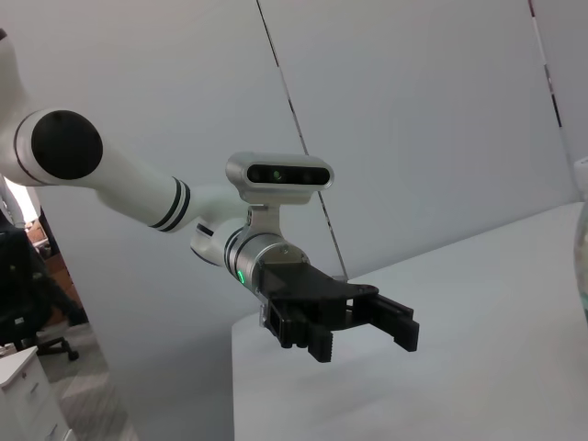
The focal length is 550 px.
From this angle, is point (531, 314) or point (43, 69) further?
point (43, 69)

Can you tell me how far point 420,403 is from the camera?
0.478 metres

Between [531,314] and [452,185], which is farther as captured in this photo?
[452,185]

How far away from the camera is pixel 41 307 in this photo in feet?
9.994

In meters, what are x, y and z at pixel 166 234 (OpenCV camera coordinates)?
(-0.211, 0.020, 0.881)

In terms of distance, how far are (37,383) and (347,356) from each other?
166.4cm

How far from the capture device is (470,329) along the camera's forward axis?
0.589 m

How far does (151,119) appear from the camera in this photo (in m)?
0.845

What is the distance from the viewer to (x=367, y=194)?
902 millimetres

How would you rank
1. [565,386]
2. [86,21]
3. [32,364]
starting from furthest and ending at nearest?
[32,364] → [86,21] → [565,386]

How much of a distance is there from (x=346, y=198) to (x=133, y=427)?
52.2 centimetres

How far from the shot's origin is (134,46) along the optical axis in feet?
2.694

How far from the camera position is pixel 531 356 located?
0.497 m

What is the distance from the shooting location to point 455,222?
923mm

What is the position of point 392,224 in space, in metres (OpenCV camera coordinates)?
(0.152, 0.004, 0.915)

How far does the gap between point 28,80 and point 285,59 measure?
376 mm

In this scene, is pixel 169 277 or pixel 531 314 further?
pixel 169 277

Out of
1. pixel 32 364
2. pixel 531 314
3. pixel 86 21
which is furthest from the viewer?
pixel 32 364

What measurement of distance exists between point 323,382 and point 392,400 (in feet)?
0.311

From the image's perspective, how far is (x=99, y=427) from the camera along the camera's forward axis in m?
2.112

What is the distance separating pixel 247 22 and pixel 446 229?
1.493 feet

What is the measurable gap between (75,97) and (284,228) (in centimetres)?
36.8

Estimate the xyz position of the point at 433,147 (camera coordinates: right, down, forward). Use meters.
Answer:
(0.214, -0.120, 0.897)
